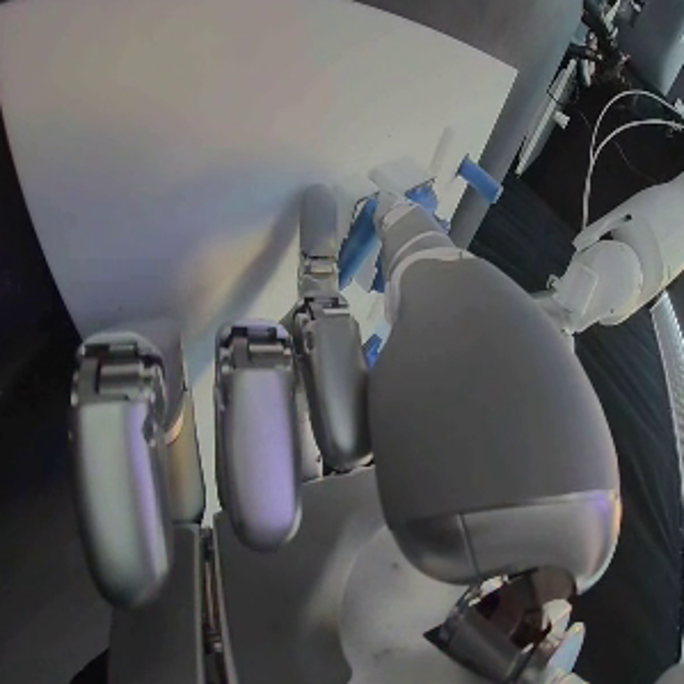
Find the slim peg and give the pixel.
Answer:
(364, 241)

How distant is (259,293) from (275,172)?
5.0 cm

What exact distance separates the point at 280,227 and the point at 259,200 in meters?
0.02

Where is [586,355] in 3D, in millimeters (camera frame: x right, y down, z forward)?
(1410, 107, 1439)

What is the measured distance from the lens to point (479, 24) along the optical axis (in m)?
0.14

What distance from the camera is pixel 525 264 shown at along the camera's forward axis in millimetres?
1600

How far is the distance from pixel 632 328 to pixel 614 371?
2.788ft

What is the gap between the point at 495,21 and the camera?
0.15 m

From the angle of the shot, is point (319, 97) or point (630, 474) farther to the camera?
point (630, 474)

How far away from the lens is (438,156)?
0.20 metres

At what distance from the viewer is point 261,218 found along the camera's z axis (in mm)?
109

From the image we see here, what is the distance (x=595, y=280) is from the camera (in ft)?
0.98

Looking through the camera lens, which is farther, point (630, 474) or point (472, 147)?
point (630, 474)

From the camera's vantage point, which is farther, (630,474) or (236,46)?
(630,474)

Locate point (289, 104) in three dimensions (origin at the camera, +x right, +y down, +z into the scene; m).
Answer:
(-0.018, -0.060, 0.085)

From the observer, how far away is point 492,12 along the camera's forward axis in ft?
0.45

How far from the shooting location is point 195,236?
0.09 metres

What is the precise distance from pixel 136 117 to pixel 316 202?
0.243 feet
